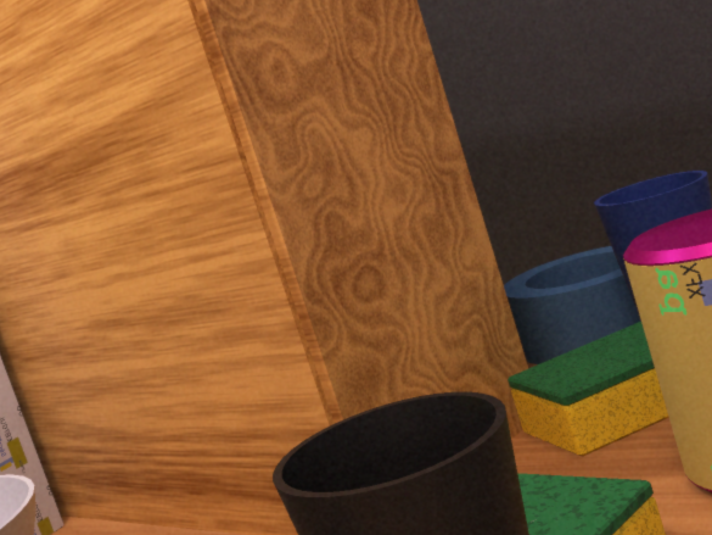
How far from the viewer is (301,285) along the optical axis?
478mm

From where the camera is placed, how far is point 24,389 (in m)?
0.67

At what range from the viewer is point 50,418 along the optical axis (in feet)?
2.18

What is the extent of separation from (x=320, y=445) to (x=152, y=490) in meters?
0.30

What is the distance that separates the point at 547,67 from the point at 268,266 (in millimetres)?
520

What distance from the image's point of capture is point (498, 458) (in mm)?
298

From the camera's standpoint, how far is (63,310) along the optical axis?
61.0cm

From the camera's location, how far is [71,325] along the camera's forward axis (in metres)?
0.61

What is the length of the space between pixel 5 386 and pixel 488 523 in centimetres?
44.6

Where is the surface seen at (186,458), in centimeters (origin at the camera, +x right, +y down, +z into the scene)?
(-9.5, 10.8, 57.7)

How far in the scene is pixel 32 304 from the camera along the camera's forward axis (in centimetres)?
63.1

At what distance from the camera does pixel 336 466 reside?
347 mm

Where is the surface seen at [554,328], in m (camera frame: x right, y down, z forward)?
(0.129, 0.040, 0.679)

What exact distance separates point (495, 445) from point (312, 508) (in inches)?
2.19

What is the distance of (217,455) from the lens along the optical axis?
0.56 m

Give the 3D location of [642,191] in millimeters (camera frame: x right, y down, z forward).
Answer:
(179, -47, 656)
